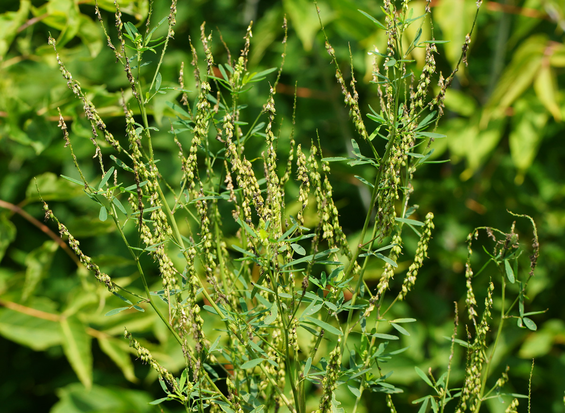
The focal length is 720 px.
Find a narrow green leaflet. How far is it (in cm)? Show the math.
Position in the image: (77, 348)
Edges: (68, 317), (88, 388)
Apparent size = sqrt((88 - 68)^2 + (388 - 317)^2) = 74 px
True size ≈ 6.9 cm
Distance from the camera = focal length * true size / apparent size = 720 * 6.9 / 74 = 67.1 cm
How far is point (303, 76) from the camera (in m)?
0.900
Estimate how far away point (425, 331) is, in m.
0.806
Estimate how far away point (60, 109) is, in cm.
60.3
